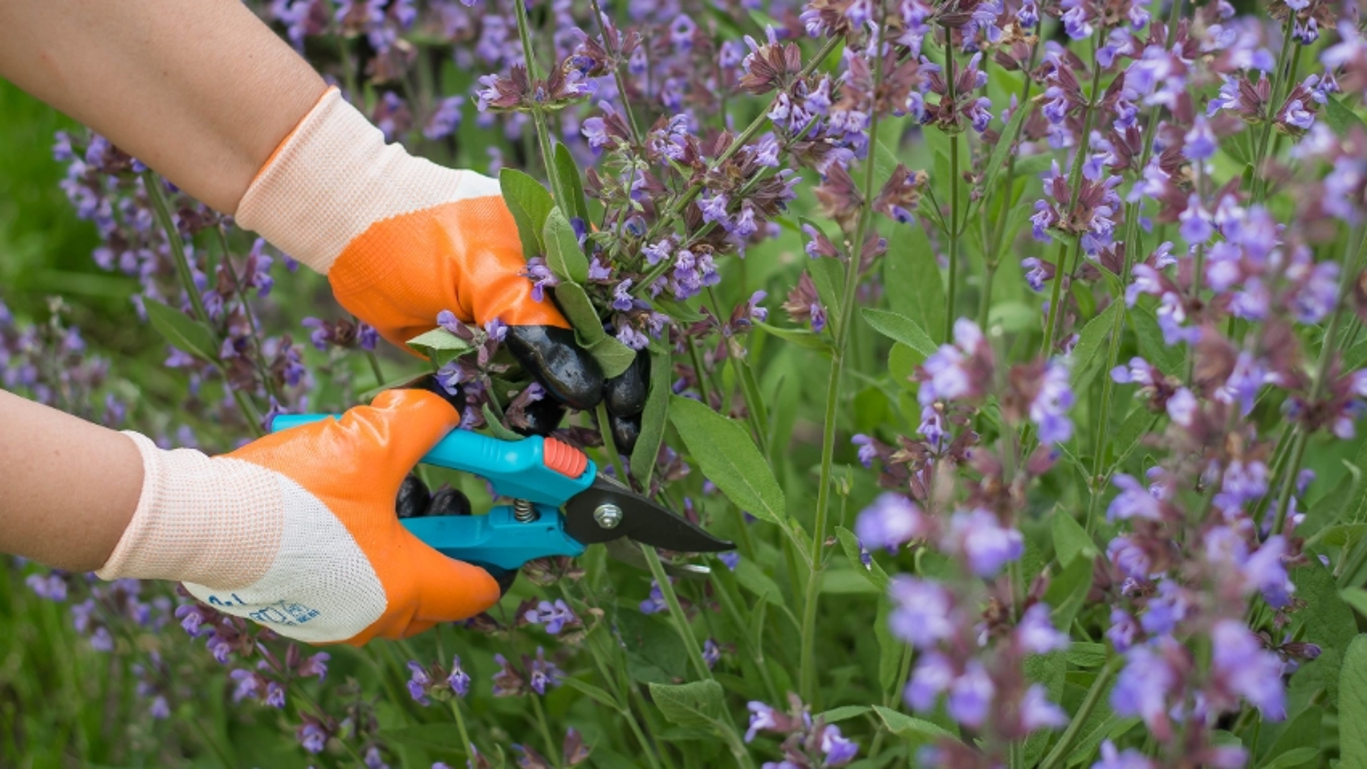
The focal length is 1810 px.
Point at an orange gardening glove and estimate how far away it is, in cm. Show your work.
Position in the image: (417, 250)
Edges: (275, 150), (642, 407)
Size in the image = √((642 - 275)² + (407 - 150)²) = 448 px
Actual size ≈ 19.4 cm
Distance from the camera = focal length · actual size / size in the image = 1810 · 19.4 / 448 = 78.4 cm
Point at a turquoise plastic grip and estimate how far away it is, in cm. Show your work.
Position in the image: (509, 481)
Edges: (274, 420), (582, 546)
Size in the image = √((582 - 274)² + (546 - 420)²) = 333 px
Actual size ≈ 13.3 cm
Distance from the camera = focal length · actual size / size in the image = 1810 · 13.3 / 333 = 72.3 cm
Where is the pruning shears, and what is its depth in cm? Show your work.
Position in the image: (544, 507)
Edges: (270, 430), (734, 546)
Size in the image = √((734 - 270)² + (546 - 430)²) = 478 px
Actual size ≈ 18.8 cm
Distance from the camera = focal length · actual size / size in the image = 1810 · 18.8 / 478 = 71.2 cm
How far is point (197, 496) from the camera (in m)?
0.688
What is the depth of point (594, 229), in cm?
70.5
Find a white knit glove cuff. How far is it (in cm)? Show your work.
Position in the image: (343, 185)
Edges: (240, 205), (497, 182)
Size in the image = √((497 - 240)² + (205 - 182)²) = 258 px
Actual size ≈ 11.2 cm
Distance from the camera = focal length · actual size / size in the image = 1810 · 11.2 / 258 = 78.6 cm
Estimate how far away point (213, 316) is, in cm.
82.6
